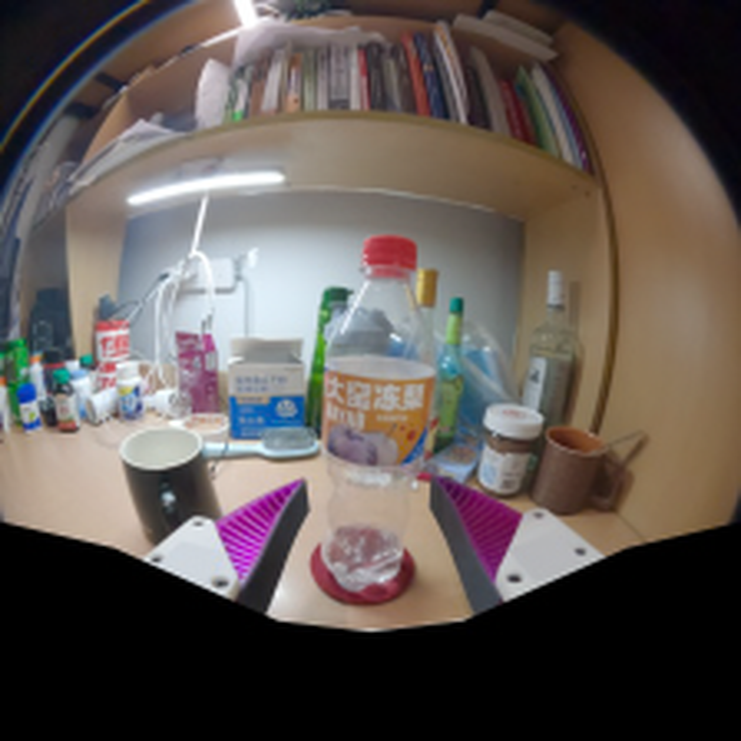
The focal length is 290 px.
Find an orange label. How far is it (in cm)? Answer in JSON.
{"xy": [365, 421], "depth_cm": 14.0}
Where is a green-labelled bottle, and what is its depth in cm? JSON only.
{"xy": [448, 365], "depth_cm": 41.1}
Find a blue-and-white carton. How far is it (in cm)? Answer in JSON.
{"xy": [266, 375], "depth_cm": 43.9}
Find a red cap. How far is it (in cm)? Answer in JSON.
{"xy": [392, 249], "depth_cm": 14.8}
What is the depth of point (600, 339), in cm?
32.4
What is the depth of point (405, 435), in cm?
14.3
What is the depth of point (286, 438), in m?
0.42
